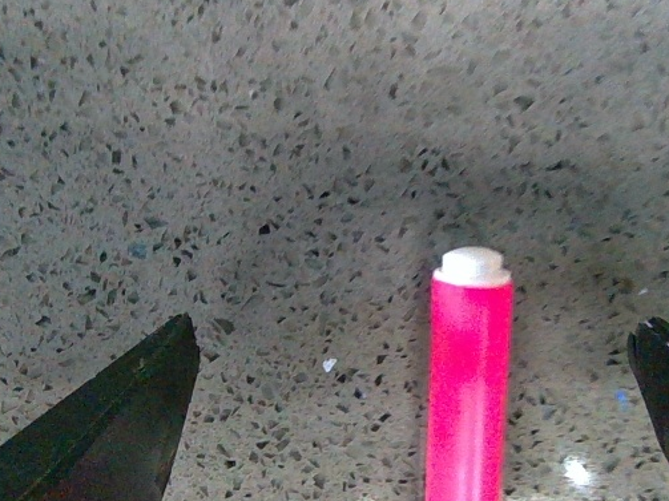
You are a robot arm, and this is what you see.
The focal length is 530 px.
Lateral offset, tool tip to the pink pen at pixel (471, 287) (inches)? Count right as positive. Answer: 0.5
